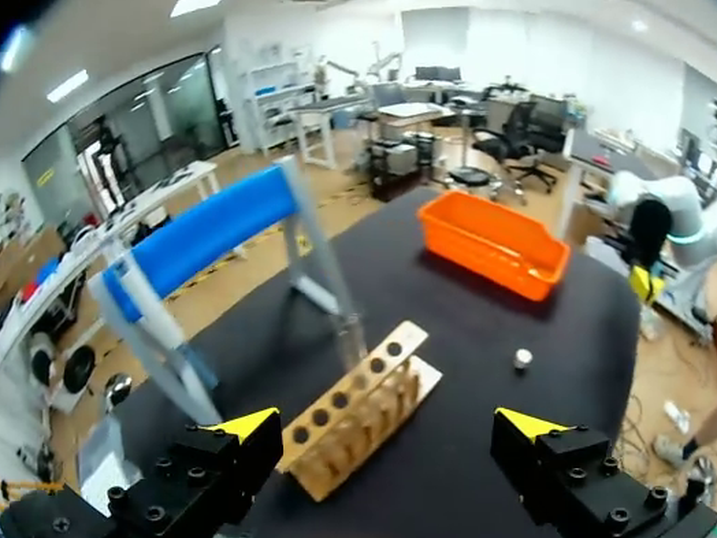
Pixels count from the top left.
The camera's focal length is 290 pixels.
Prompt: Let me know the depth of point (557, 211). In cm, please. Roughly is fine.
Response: Roughly 214 cm from the viewpoint.

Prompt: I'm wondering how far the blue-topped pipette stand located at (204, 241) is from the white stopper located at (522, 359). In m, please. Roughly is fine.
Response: It's about 0.45 m.

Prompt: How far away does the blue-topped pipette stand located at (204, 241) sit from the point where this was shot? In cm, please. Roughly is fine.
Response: Approximately 30 cm.

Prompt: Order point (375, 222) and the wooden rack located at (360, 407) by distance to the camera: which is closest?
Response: The wooden rack located at (360, 407) is closest.

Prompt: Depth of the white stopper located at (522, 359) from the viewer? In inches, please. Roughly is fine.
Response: The white stopper located at (522, 359) sits about 14 in away.

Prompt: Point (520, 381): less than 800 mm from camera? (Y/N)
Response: Y

